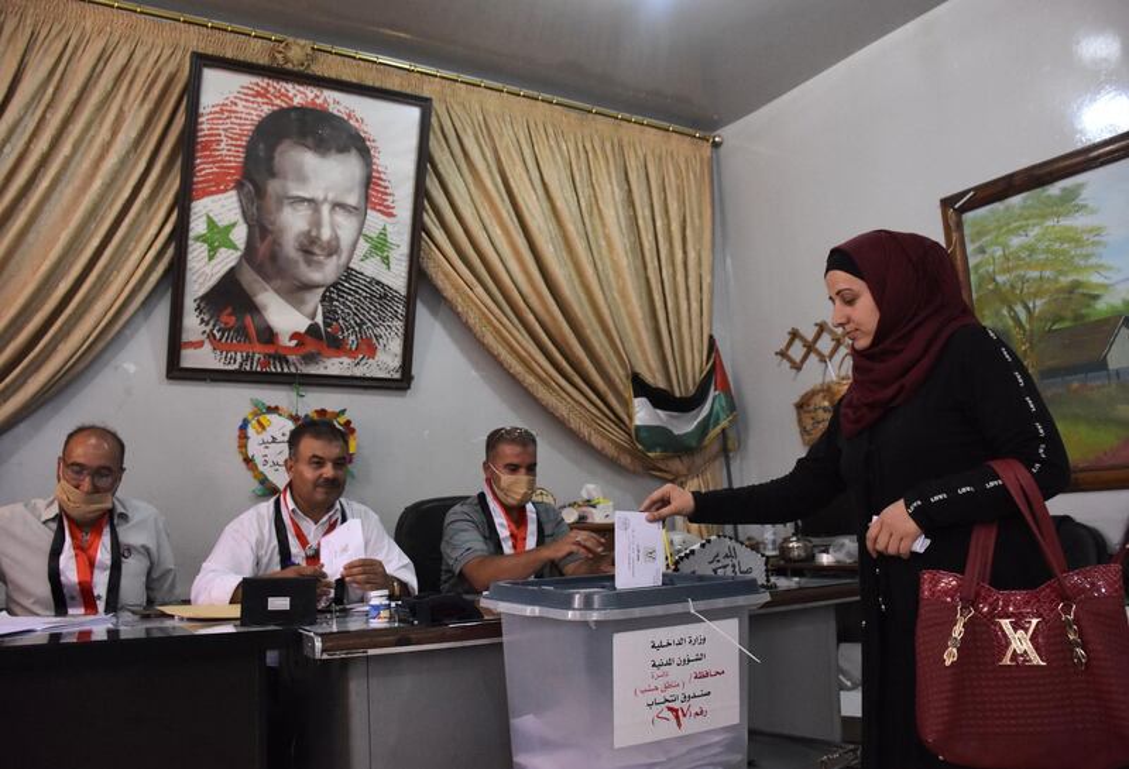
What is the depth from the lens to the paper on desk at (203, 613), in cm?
218.4
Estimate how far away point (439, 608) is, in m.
2.008
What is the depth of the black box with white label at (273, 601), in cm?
199.2
